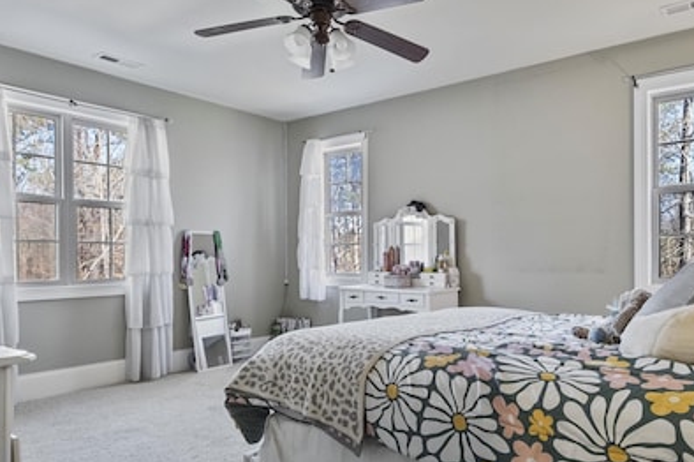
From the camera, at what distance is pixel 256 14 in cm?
336

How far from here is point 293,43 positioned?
2.82 meters

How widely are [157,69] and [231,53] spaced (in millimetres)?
826

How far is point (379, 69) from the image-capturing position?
166 inches

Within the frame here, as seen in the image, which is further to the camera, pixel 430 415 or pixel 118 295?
pixel 118 295

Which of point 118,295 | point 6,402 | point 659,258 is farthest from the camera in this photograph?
point 118,295

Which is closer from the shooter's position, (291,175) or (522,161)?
(522,161)

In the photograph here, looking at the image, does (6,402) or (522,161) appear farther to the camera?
(522,161)

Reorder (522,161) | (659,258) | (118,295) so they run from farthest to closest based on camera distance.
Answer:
(118,295) > (522,161) > (659,258)

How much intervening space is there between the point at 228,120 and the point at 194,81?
2.53 ft

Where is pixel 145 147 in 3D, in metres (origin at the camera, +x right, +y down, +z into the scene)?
(-1.71, -0.71, 4.79)

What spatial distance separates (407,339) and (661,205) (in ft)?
8.22

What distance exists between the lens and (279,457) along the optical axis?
2.12 m

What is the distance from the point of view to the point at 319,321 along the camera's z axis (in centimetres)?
552

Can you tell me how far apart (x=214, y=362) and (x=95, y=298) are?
1204mm

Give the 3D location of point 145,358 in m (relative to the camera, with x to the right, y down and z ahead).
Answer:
(-1.71, 1.12, 4.69)

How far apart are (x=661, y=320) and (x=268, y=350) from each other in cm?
150

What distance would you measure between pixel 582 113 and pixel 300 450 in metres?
3.08

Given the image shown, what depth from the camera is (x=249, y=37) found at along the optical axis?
12.3 ft

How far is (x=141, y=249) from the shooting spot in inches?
185

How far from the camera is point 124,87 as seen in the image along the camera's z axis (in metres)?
4.82

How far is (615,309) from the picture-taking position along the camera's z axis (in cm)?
200

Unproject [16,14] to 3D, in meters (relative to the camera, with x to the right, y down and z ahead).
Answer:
(-2.04, -1.35, 3.63)
